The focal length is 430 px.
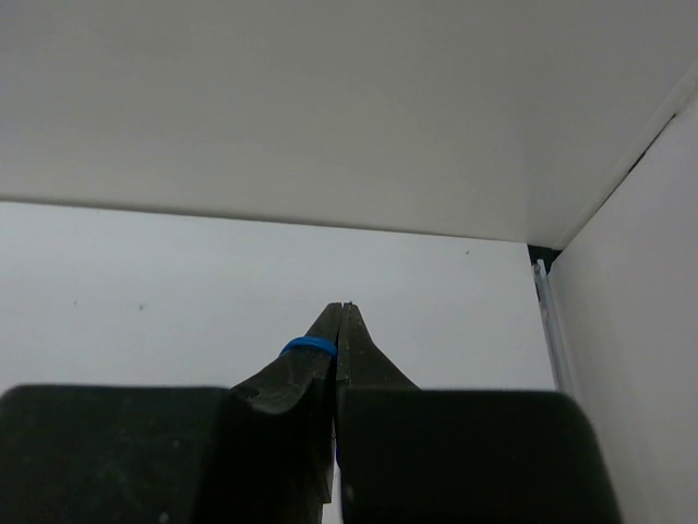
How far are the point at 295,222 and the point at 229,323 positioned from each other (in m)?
0.174

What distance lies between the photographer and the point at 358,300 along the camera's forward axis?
1.856ft

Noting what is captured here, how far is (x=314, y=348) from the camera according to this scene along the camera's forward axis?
100mm

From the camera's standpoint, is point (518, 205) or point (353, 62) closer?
point (353, 62)

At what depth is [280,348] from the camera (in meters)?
0.524

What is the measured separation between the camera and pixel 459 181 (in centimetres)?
53.1

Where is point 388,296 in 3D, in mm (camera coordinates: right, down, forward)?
(40, 50, 574)

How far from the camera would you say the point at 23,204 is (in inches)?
23.36

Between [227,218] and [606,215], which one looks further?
[227,218]

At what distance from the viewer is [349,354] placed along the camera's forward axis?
0.097 m

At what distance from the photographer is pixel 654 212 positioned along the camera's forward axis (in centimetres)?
44.9

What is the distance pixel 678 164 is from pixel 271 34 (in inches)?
16.14

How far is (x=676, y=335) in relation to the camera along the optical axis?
0.413 metres

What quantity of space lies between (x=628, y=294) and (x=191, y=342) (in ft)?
1.697

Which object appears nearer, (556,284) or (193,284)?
(193,284)

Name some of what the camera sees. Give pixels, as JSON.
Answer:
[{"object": "cable", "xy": [320, 344]}]

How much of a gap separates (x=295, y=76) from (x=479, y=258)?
1.175 feet

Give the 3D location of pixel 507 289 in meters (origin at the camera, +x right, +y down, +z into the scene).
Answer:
(0.207, 0.043, 0.594)
